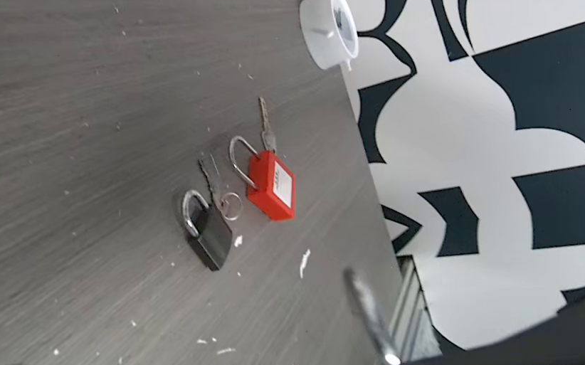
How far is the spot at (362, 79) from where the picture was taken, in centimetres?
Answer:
74.7 centimetres
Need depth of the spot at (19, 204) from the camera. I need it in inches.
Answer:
7.9 inches
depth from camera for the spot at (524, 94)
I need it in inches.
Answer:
26.9 inches
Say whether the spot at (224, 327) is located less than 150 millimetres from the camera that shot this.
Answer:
no
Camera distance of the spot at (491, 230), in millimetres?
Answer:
752 millimetres
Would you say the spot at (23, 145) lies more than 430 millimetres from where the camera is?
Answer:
no
